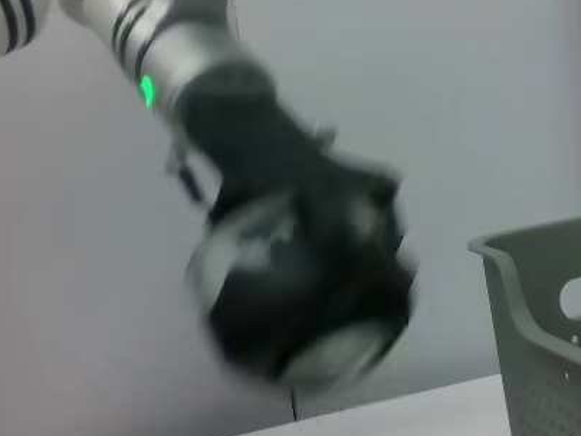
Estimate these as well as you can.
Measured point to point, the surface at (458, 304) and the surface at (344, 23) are 32cm apart.
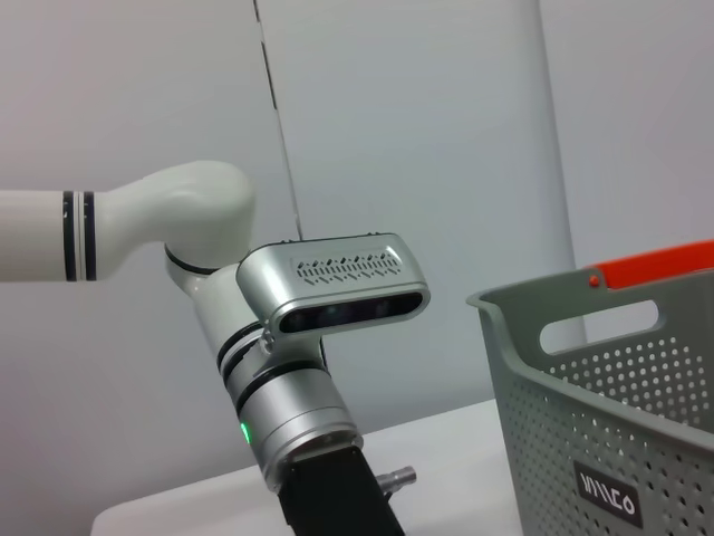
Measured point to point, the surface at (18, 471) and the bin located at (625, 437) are 73cm apart.
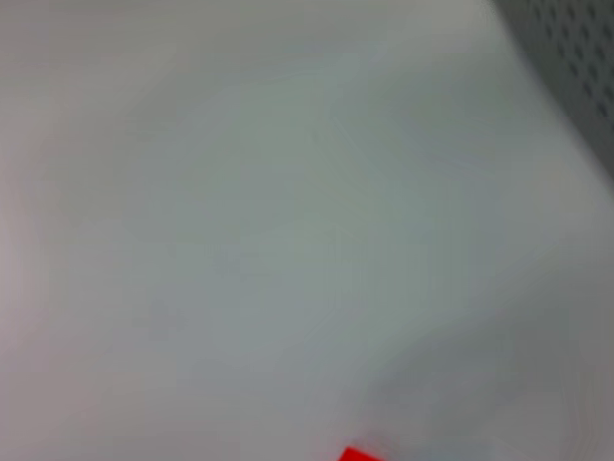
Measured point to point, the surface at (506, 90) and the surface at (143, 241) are 18cm apart.
